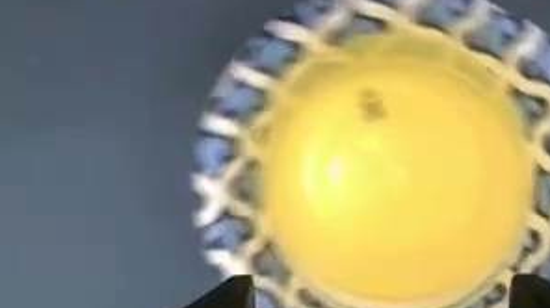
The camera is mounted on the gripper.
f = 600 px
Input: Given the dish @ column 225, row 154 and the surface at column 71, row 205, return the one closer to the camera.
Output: dish @ column 225, row 154
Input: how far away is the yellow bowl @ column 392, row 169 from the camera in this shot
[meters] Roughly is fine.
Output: 0.31
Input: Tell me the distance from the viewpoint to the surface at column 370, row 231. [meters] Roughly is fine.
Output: 0.31
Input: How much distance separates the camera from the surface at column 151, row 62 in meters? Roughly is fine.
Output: 0.33
